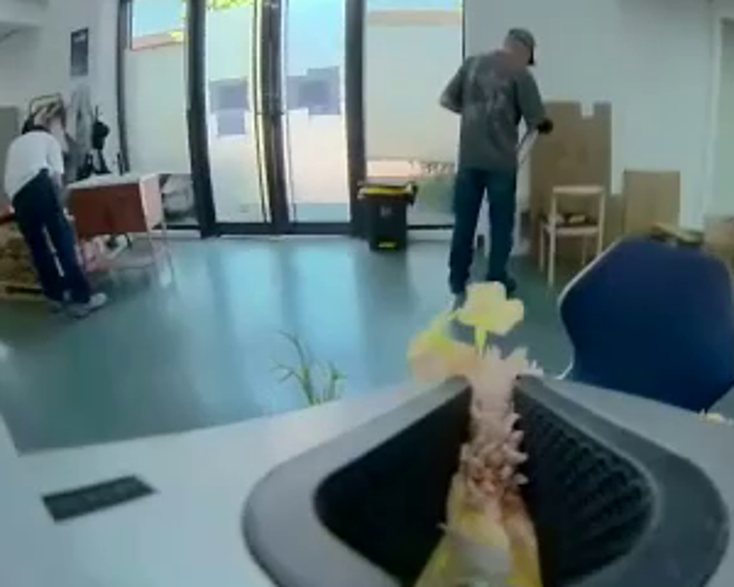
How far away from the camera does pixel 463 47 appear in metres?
2.656

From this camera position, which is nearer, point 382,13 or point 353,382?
point 353,382

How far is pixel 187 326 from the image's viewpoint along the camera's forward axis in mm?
2420

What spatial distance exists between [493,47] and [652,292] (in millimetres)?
2610

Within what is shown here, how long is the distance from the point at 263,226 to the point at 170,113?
4.864ft

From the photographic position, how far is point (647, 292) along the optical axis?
0.697 metres

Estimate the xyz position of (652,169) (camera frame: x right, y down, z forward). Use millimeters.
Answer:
(2438, -1014, 2445)

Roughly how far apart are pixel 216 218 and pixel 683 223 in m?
4.663

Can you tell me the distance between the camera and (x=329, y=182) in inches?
137.96

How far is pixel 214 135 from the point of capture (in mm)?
3514

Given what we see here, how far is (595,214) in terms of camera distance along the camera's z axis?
2.319 m

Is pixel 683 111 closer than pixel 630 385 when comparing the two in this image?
No

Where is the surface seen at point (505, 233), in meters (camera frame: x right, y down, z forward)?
(0.839, -0.357, 2.169)

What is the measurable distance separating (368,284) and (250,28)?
8.513 ft

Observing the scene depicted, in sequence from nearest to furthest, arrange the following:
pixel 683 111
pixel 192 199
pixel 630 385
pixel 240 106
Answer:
pixel 630 385 → pixel 683 111 → pixel 240 106 → pixel 192 199

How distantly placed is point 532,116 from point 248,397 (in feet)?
6.797

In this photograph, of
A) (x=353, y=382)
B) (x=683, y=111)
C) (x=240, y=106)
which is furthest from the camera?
(x=240, y=106)

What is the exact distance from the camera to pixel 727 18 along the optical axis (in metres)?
1.620

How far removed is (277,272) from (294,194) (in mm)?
948

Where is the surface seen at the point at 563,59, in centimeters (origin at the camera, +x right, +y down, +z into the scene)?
(148.2, -186.5, 227.3)

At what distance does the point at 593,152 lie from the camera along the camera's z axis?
2321 millimetres

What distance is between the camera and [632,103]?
7.423 ft

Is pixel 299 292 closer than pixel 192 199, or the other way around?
pixel 299 292
